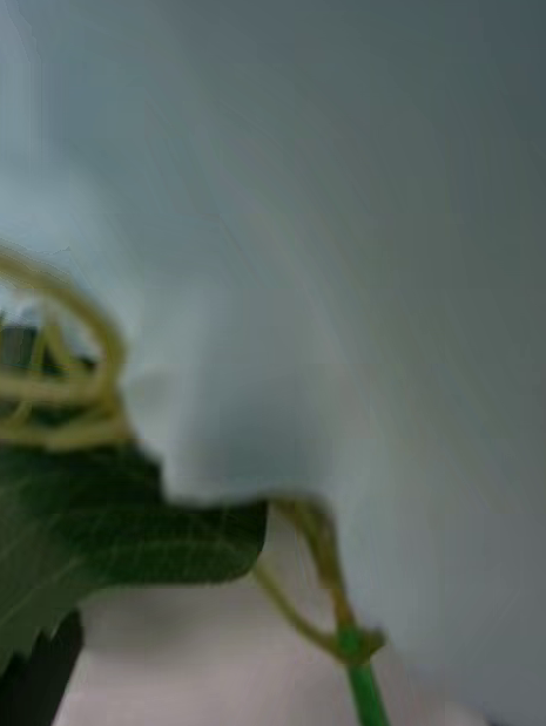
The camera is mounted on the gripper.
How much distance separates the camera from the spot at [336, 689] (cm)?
It's roughly 10.2 cm from the lens.
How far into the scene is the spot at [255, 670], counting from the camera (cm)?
Its depth is about 10.2 cm.
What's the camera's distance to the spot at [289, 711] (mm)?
102 mm.
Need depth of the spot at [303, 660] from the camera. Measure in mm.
Looks like 103 mm.
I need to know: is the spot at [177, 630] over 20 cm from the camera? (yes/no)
no
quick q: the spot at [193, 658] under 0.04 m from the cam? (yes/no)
no
